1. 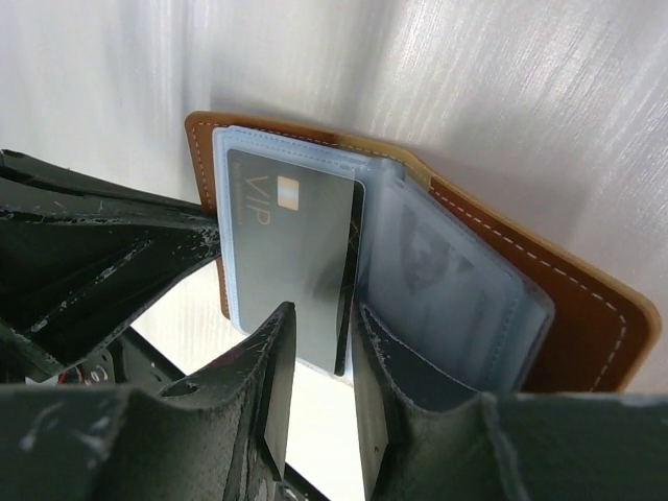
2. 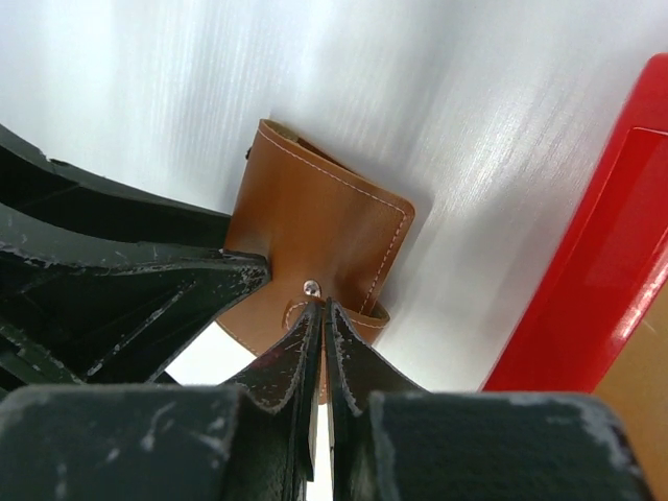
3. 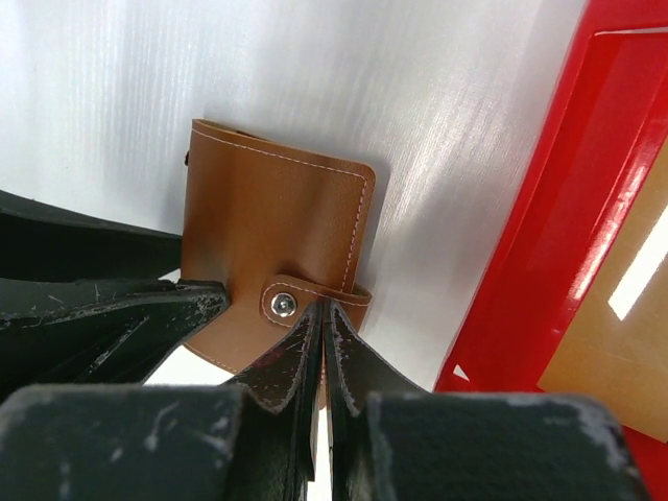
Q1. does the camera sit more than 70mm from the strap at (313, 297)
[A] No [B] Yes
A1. [B] Yes

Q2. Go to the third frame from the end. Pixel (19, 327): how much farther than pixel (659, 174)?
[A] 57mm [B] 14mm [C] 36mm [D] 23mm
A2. [C] 36mm

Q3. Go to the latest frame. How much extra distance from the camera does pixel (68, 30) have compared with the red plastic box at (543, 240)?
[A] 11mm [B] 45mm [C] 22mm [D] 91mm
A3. [D] 91mm

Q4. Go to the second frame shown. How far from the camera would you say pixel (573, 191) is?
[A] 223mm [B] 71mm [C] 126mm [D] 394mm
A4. [C] 126mm

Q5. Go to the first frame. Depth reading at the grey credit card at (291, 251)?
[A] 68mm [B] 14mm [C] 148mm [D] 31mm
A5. [C] 148mm

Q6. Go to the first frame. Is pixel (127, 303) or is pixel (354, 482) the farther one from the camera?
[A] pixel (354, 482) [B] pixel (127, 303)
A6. [A] pixel (354, 482)

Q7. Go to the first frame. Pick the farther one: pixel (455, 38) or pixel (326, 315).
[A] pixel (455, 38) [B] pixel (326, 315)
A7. [B] pixel (326, 315)

